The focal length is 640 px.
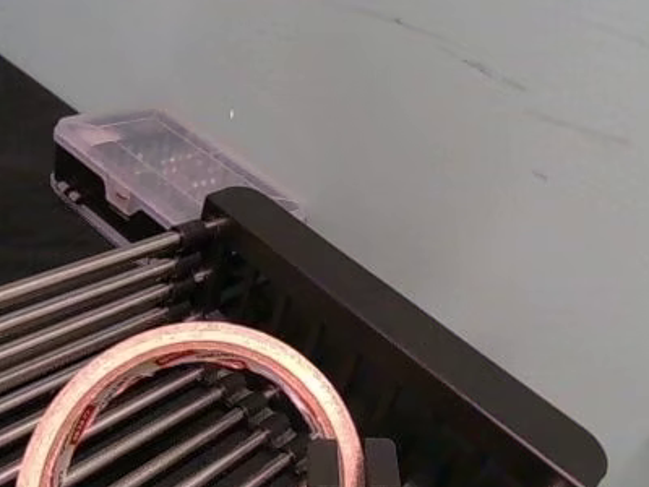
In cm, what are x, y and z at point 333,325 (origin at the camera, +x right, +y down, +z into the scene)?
(0.4, 3.7, 28.7)

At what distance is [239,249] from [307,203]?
11.7cm

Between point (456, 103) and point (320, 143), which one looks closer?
point (456, 103)

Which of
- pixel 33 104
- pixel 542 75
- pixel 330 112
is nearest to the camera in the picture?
pixel 542 75

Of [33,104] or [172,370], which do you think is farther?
[33,104]

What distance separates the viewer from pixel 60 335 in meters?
0.281

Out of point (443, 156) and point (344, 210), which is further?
point (344, 210)

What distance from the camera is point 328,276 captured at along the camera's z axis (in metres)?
0.292

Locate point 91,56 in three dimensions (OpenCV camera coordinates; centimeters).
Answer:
(-19.5, -15.7, 53.8)

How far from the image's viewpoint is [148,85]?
19.71 inches

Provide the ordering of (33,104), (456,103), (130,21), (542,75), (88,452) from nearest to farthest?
(88,452)
(542,75)
(456,103)
(130,21)
(33,104)

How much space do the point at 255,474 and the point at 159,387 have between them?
6.6 centimetres

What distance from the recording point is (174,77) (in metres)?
0.479

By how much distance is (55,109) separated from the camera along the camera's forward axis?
21.87 inches

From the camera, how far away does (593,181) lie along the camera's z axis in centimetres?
30.6

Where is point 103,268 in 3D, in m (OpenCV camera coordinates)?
(-0.096, 0.011, 0.278)

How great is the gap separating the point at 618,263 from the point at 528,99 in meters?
0.092

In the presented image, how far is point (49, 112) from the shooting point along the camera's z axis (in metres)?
0.546

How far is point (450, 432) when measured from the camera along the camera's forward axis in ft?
0.869

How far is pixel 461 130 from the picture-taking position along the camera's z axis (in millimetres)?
342

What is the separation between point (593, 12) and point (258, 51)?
8.30 inches

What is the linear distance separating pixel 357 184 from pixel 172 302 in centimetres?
13.6

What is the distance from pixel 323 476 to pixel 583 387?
22.6 cm
